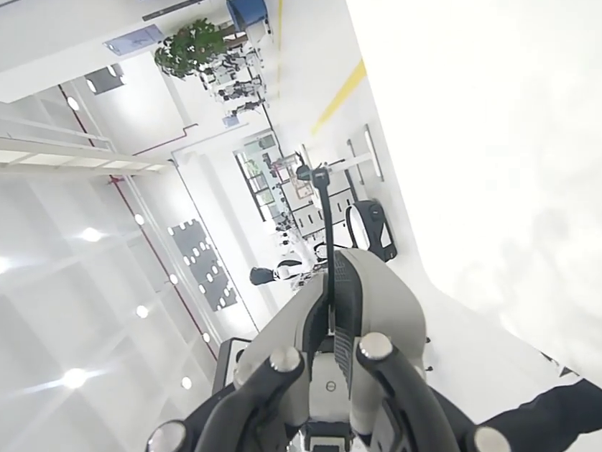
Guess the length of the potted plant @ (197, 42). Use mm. 1028mm
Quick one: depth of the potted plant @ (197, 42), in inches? 178.1in
